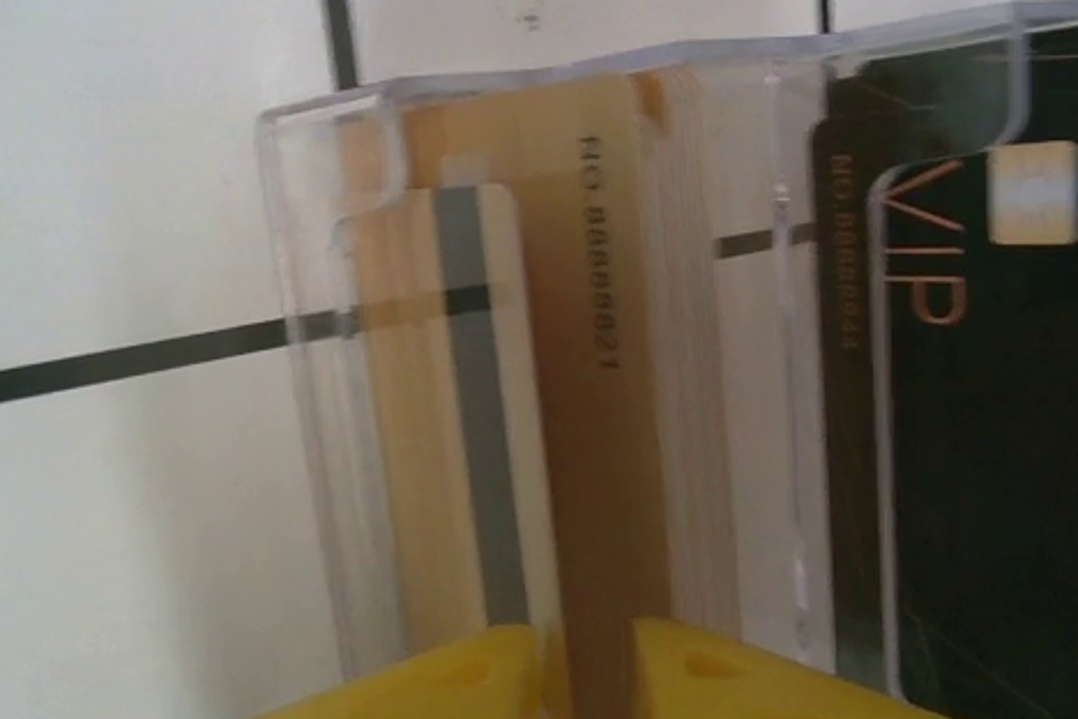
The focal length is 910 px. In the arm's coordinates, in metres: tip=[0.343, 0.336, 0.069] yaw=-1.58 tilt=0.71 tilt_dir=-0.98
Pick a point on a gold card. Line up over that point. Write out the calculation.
Gold card: at (604, 372)
Going straight down, the gripper lands at: (561, 654)
Offset right in the picture ~ 0.004 m
Offset up in the picture ~ 0.030 m
Picture right, in the arm's axes = (cos(yaw), sin(yaw)) = (cos(-1.58), sin(-1.58)) = (-0.009, -1.000)
Picture up, in the arm's axes = (-sin(yaw), cos(yaw)) = (1.000, -0.009)
Move = offset right * picture right + offset up * picture up = 0.004 * (-0.009, -1.000) + 0.030 * (1.000, -0.009) = (0.030, -0.004) m
Goal = tip + move = (0.343, 0.336) + (0.030, -0.004) = (0.373, 0.332) m
Distance to move = sqrt(0.030**2 + (-0.004)**2) = 0.030 m
Lined up before moving (within 0.02 m)? 0.030 >= 0.02, so no
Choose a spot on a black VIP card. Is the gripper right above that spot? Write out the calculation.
Black VIP card: at (1076, 466)
Going straight down, the gripper lands at: (561, 654)
Offset right in the picture ~ 0.050 m
Offset up in the picture ~ 0.017 m
Picture right, in the arm's axes = (cos(yaw), sin(yaw)) = (cos(-1.58), sin(-1.58)) = (-0.009, -1.000)
Picture up, in the arm's axes = (-sin(yaw), cos(yaw)) = (1.000, -0.009)
Move = offset right * picture right + offset up * picture up = 0.050 * (-0.009, -1.000) + 0.017 * (1.000, -0.009) = (0.017, -0.050) m
Goal = tip + move = (0.343, 0.336) + (0.017, -0.050) = (0.360, 0.286) m
Distance to move = sqrt(0.017**2 + (-0.050)**2) = 0.053 m
Lined up (within 0.02 m)? 0.053 >= 0.02, so no
